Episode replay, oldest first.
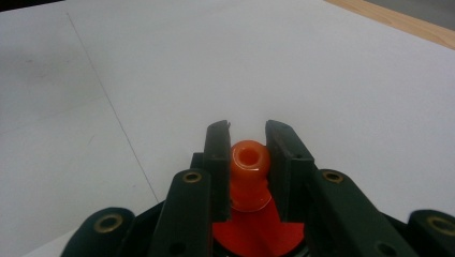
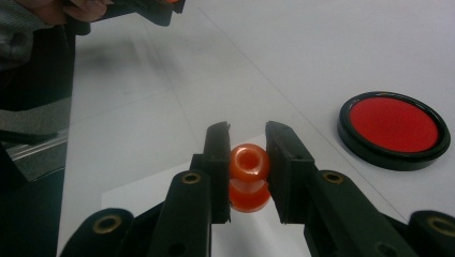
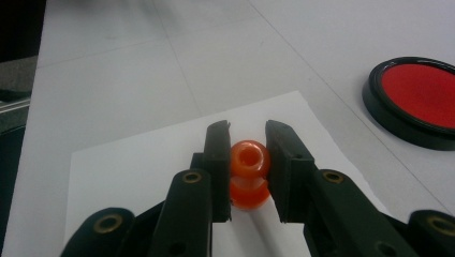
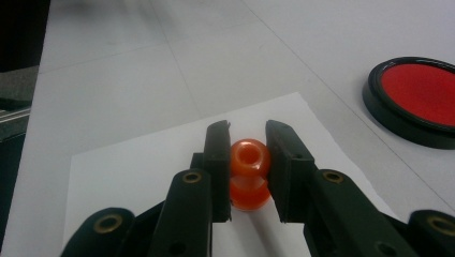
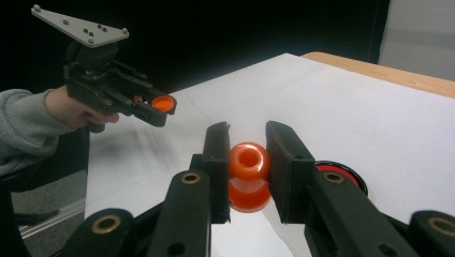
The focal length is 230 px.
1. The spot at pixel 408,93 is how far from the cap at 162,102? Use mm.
369 mm
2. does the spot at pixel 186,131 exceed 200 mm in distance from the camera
yes
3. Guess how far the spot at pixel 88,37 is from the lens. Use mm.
248 mm
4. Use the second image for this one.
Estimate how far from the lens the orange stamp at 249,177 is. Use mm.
87 mm
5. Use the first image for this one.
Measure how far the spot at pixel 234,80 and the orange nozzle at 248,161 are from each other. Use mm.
120 mm
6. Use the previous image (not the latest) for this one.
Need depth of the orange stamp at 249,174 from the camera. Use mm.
83 mm
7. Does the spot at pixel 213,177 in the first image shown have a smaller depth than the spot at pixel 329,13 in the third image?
yes
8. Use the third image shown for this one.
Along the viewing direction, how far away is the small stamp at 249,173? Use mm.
82 mm
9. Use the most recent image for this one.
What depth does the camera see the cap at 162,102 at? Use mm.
298 mm
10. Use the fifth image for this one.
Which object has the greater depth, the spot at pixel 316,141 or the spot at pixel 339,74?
the spot at pixel 339,74
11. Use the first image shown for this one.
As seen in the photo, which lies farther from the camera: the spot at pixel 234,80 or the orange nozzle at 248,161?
the spot at pixel 234,80
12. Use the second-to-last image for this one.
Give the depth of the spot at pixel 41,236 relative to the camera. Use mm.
109 mm
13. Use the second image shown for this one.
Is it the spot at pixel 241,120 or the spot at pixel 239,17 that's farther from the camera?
the spot at pixel 239,17
